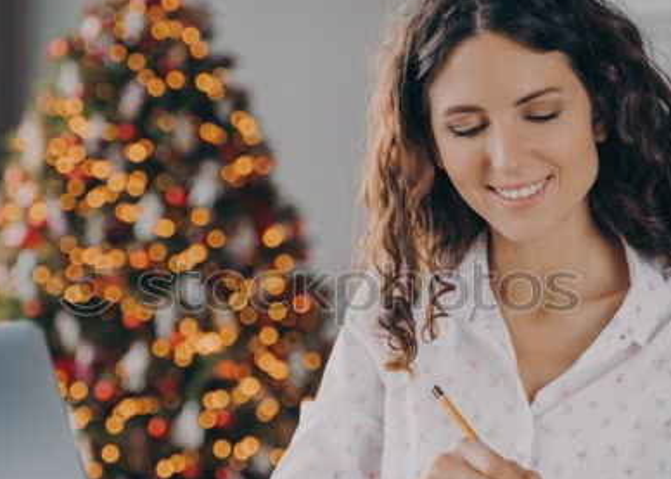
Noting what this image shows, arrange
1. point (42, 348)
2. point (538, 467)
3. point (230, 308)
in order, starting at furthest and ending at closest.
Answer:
1. point (230, 308)
2. point (538, 467)
3. point (42, 348)

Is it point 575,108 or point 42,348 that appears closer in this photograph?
point 42,348

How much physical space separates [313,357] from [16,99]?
1392 millimetres

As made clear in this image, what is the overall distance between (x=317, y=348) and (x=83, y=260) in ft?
1.88

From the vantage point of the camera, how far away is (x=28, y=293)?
11.6 ft

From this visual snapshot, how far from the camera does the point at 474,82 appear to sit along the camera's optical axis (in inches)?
68.7

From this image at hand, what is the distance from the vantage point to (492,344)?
70.2 inches

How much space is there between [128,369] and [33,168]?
0.54m

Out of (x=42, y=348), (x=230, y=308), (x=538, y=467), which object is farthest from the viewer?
(x=230, y=308)

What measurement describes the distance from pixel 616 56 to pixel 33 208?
6.64ft

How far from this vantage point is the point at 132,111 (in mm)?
3551

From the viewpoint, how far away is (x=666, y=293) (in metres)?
1.74

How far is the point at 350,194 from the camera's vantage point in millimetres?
4031

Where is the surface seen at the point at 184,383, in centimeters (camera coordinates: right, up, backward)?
(-34, -32, -348)

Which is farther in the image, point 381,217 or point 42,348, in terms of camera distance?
point 381,217

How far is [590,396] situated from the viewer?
1701mm

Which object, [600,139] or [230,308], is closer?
[600,139]

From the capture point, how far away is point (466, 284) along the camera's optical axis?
185 cm

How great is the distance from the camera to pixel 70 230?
354 centimetres

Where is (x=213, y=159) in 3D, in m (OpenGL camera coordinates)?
(-0.28, 0.18, -3.57)

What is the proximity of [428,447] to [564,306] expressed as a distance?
9.6 inches

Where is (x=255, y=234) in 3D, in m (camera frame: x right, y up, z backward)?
(-0.19, 0.01, -3.56)

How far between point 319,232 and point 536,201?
2.31 metres
